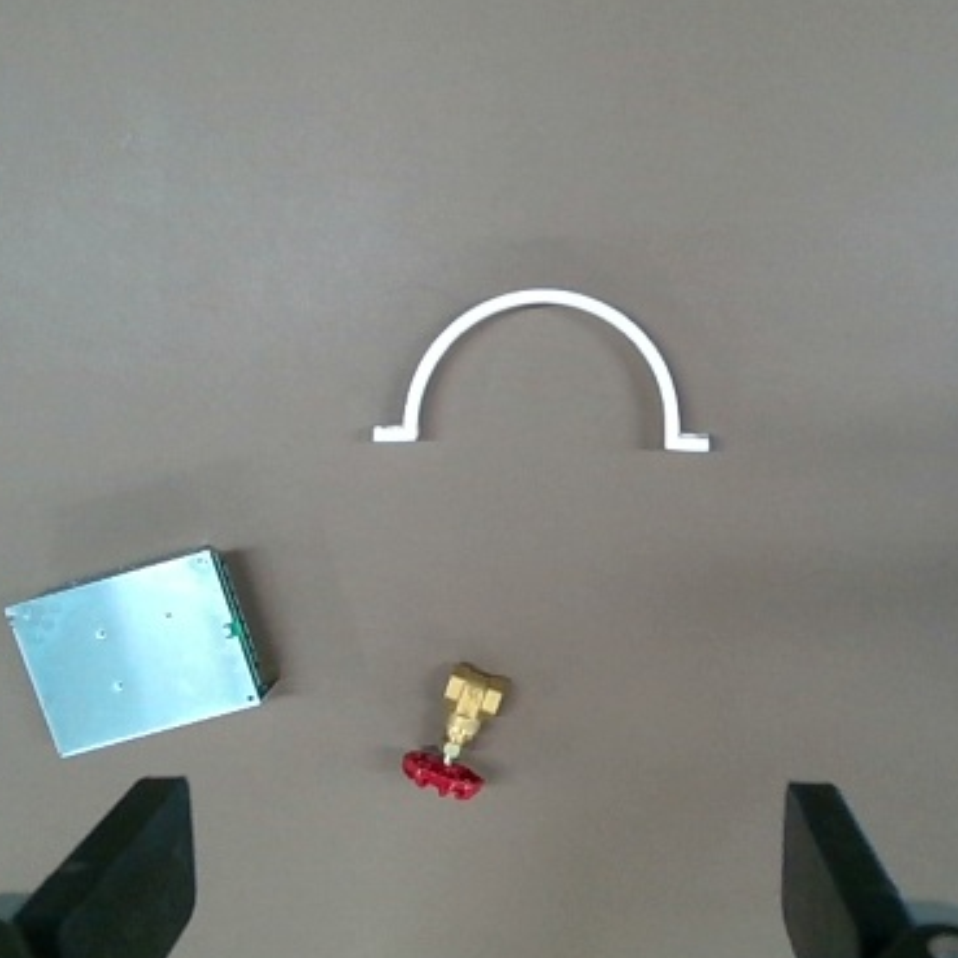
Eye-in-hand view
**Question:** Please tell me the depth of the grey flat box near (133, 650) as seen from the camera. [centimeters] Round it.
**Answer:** 60

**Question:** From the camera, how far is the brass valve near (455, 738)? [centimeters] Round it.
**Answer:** 61

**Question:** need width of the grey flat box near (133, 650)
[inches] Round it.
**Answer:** 5

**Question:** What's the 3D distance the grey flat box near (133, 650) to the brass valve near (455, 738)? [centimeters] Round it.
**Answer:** 20

